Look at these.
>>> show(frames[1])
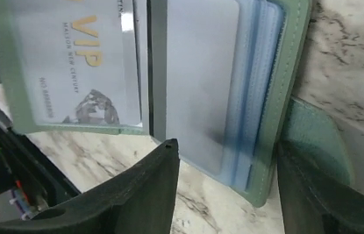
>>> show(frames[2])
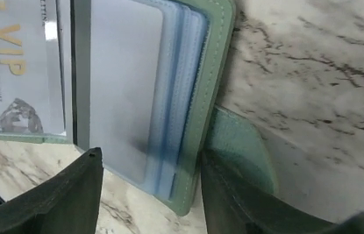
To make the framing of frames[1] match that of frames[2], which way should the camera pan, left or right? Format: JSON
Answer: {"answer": "right"}
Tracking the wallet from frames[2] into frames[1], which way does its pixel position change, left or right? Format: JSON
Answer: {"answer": "right"}
